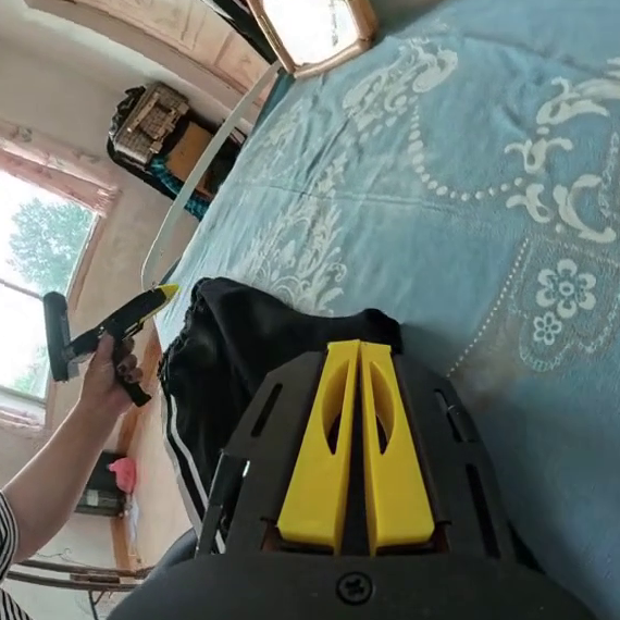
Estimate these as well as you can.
The distance from the camera to the spot at (562,244) is 0.163 m.
From the lens, the spot at (296,314) is about 0.340 m away.
The actual distance between the spot at (296,314) and the spot at (134,441) is close to 4.003 m.
